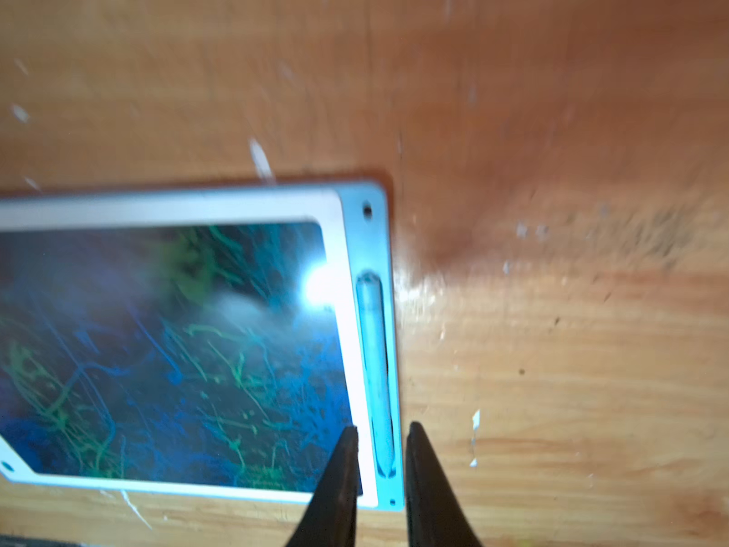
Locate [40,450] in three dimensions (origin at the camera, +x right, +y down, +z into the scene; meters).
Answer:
(-0.210, 0.107, 0.217)

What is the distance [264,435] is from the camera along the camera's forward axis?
0.176m

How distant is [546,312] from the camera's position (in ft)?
0.388

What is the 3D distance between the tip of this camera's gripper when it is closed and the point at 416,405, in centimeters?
6.1

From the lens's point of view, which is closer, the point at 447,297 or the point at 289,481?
the point at 447,297

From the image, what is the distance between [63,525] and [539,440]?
0.373 metres

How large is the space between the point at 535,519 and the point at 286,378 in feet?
0.562

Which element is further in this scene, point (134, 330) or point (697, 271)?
point (134, 330)

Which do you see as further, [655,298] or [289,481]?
[289,481]

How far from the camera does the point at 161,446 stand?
19.5 centimetres

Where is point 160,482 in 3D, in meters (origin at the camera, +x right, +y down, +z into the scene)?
(-0.135, 0.131, 0.217)

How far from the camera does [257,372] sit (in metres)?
0.154

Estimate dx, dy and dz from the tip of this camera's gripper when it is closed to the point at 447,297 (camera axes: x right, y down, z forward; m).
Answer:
(0.027, -0.040, 0.027)

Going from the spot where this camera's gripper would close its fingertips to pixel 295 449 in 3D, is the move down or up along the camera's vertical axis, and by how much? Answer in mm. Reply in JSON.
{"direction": "down", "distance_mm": 44}

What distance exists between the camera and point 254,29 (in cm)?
9.2

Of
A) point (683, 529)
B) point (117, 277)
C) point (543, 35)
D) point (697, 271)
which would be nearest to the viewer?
point (543, 35)

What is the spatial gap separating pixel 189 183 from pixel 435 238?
0.304 feet

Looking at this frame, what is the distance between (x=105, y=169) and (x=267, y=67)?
0.074 m

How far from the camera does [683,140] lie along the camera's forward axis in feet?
0.281

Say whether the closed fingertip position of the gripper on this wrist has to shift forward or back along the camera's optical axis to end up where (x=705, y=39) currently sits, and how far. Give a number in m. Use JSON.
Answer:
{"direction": "back", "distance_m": 0.021}

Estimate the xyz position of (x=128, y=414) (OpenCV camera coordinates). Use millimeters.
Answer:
(-133, 74, 185)

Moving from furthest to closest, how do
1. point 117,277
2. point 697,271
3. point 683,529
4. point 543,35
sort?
point 683,529 → point 117,277 → point 697,271 → point 543,35

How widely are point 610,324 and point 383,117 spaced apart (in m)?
0.115

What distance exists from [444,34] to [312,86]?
1.63 inches

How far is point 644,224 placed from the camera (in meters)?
0.098

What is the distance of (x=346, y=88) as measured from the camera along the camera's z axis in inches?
3.73

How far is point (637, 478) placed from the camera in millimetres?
153
